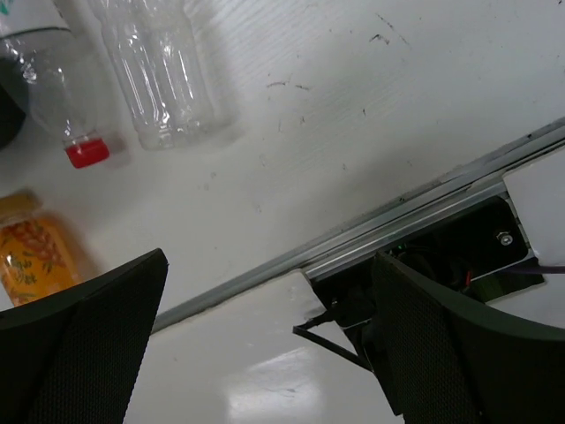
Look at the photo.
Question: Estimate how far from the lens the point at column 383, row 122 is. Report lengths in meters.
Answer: 0.289 meters

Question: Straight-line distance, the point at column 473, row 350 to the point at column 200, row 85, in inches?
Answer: 11.3 inches

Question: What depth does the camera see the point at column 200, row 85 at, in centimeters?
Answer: 29.4 centimeters

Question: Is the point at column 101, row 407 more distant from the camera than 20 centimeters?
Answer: Nope

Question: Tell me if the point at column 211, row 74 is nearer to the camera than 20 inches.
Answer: Yep

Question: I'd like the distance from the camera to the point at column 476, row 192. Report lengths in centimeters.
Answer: 30.5 centimeters

